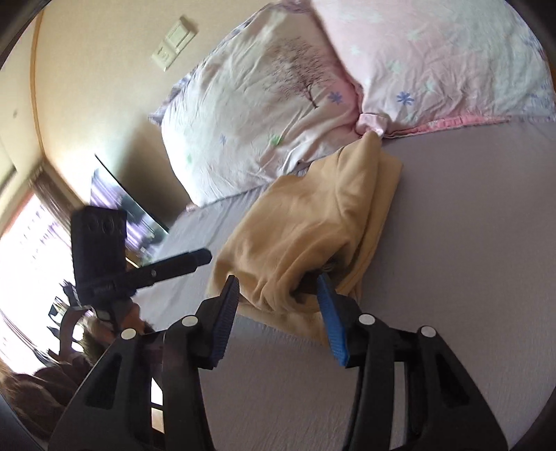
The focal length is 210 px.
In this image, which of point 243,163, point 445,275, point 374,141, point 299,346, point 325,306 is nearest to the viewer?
point 325,306

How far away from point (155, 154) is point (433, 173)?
33.30 inches

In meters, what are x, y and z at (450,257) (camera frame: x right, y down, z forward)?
(0.142, 0.027, 0.131)

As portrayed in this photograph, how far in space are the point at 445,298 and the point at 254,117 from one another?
1.244 feet

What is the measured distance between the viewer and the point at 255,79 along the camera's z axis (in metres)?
0.308

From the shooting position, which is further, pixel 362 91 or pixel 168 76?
pixel 168 76

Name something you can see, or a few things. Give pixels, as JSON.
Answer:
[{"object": "bright window", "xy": [31, 264]}]

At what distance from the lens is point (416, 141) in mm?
249

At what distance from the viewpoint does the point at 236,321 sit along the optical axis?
21.7 cm

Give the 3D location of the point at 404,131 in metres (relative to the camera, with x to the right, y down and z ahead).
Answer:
(0.200, -0.147, 0.269)

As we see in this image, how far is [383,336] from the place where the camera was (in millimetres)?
64

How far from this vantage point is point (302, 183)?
27.2 cm

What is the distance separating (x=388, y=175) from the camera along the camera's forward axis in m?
0.199

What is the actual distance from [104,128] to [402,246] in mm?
1090

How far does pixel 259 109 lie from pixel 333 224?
0.279 metres

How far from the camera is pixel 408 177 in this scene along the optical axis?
21.6 centimetres

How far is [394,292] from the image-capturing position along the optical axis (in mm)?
146

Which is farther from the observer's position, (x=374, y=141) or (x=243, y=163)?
(x=243, y=163)
